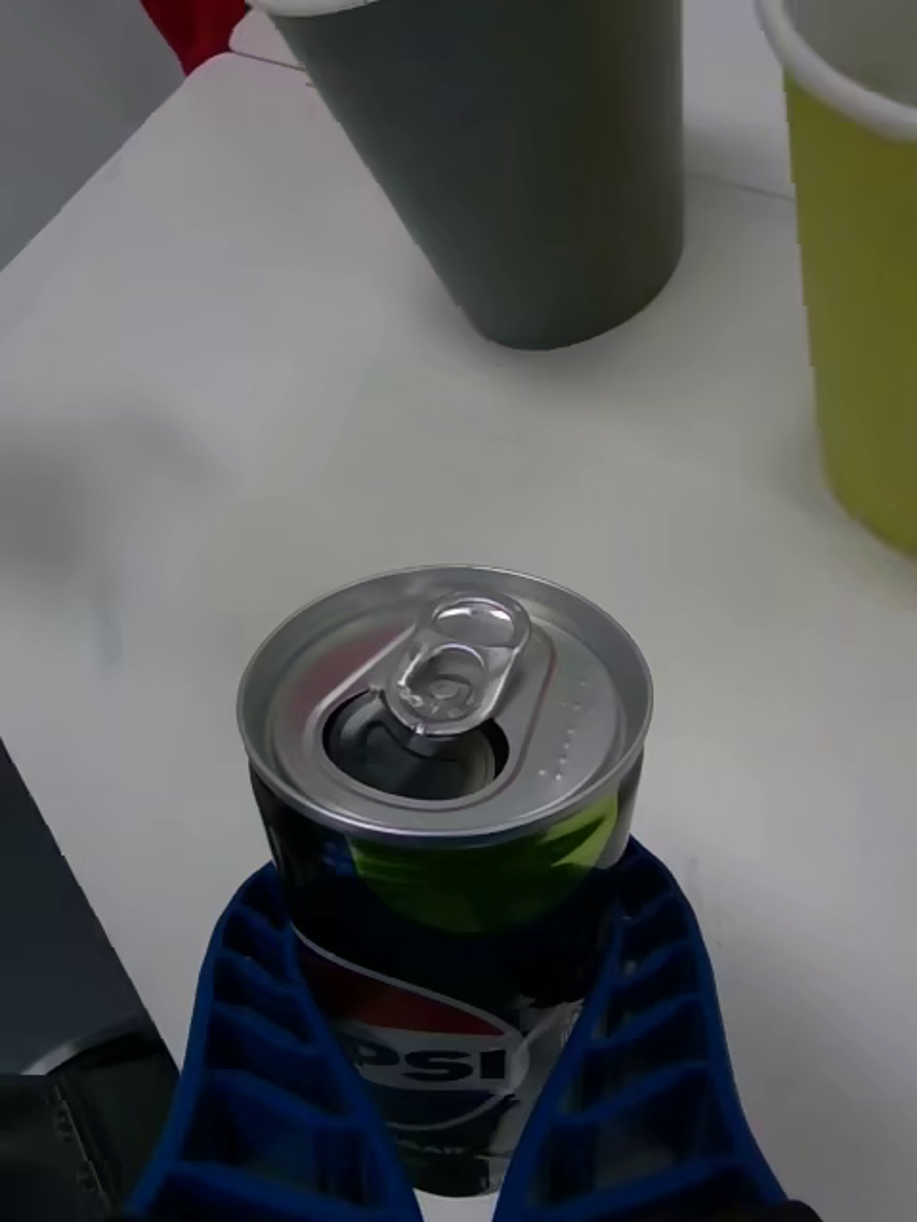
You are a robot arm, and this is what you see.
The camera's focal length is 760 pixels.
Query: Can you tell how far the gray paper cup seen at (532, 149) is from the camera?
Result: 35.1 cm
